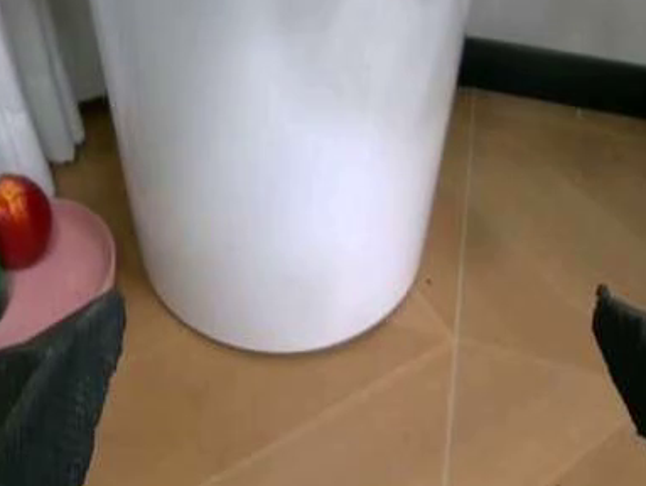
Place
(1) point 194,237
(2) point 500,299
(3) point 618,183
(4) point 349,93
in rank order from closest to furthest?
(4) point 349,93 → (1) point 194,237 → (2) point 500,299 → (3) point 618,183

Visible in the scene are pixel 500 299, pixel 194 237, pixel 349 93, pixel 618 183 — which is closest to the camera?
pixel 349 93

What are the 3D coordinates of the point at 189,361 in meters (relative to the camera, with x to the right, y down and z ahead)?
(-0.138, 0.092, 0.548)

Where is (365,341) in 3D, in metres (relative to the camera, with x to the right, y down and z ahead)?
(0.044, 0.079, 0.576)

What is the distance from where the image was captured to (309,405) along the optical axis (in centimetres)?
52.3

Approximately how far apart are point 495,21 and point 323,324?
1.759 feet

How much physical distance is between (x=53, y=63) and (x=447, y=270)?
529 mm

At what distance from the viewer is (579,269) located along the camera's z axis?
65.9 centimetres

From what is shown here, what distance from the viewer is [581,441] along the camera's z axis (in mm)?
514

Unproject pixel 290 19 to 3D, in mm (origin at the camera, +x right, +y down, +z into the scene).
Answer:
(-23, -116, 384)

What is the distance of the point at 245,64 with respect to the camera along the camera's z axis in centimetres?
40.1

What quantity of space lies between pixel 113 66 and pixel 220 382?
0.24 meters

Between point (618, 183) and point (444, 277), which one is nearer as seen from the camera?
point (444, 277)

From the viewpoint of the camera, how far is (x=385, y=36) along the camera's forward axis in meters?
0.41

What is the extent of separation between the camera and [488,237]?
0.69 metres

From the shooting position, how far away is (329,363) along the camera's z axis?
1.821ft

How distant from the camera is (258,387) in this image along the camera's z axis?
533mm

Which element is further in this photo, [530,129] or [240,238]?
[530,129]

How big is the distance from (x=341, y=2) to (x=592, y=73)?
627mm

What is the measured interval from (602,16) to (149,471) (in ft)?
2.59

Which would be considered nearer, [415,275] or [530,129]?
[415,275]

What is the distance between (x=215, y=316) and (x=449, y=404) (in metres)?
0.24

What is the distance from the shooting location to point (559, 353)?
57.8 cm
